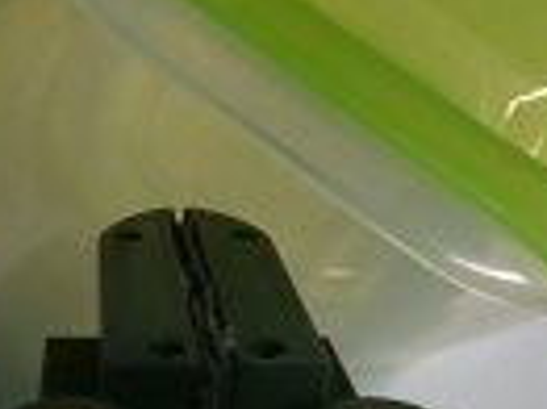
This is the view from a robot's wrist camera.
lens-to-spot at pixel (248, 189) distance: 14 cm
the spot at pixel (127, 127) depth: 14 cm
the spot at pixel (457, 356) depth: 14 cm
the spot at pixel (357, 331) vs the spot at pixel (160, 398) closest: the spot at pixel (160, 398)
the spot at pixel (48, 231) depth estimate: 13 cm
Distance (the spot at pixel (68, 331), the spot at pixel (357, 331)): 4 cm
